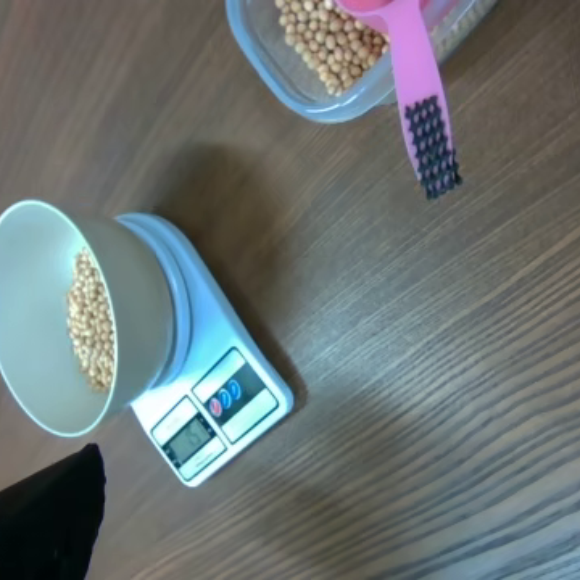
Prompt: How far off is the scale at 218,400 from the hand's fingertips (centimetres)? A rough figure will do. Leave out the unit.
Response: 33

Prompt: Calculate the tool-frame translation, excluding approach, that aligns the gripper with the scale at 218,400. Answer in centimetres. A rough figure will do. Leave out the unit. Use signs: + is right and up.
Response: -11, -17

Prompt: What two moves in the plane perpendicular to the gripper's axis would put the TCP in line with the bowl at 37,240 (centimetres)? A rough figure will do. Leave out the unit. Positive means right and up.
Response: -25, -6

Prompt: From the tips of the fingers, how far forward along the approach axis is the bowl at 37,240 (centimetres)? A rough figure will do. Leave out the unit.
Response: 30

